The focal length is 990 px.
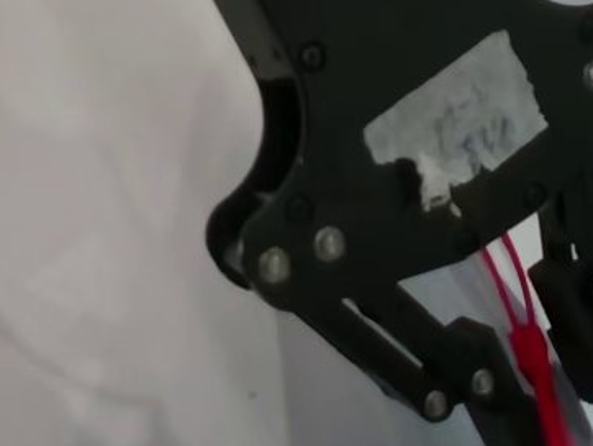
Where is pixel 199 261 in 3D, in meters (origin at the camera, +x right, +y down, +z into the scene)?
(-0.033, 0.013, 0.342)

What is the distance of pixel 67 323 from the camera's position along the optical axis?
301 millimetres

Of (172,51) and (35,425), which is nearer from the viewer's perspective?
(35,425)

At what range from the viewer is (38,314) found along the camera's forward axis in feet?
0.979

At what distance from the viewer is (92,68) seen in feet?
1.222

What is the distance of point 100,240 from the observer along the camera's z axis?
32.6 centimetres

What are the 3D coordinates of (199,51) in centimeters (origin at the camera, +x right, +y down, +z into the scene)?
(-3.9, -7.0, 41.0)

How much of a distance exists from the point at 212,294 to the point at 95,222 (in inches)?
1.74

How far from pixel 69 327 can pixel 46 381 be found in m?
0.020

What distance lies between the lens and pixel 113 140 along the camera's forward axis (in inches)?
14.02

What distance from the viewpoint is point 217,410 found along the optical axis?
1.013 ft

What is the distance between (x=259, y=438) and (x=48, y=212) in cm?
9.7

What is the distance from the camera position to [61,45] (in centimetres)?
37.2

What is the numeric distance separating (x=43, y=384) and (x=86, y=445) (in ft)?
0.069

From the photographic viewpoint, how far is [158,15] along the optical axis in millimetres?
411

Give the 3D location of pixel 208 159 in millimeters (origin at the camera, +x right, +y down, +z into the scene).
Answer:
(-32, -23, 375)

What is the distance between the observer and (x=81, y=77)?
36.6 centimetres

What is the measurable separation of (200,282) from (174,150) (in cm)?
5.8

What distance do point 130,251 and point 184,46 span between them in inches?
4.42
